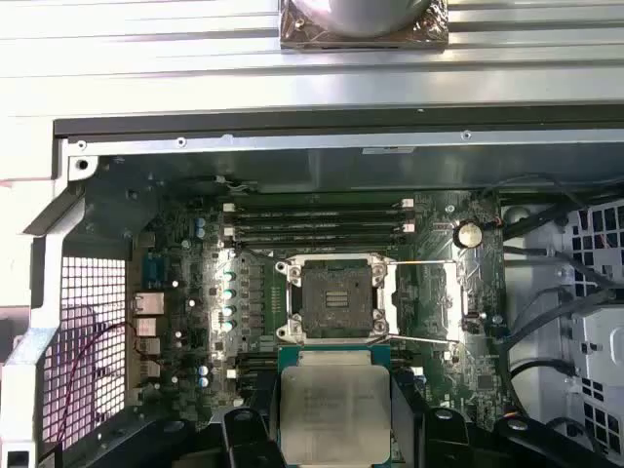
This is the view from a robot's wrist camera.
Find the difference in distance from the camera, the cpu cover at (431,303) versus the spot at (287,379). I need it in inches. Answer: approximately 6.8 inches
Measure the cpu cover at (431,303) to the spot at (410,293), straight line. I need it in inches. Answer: approximately 0.7 inches
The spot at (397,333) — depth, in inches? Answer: approximately 12.7 inches
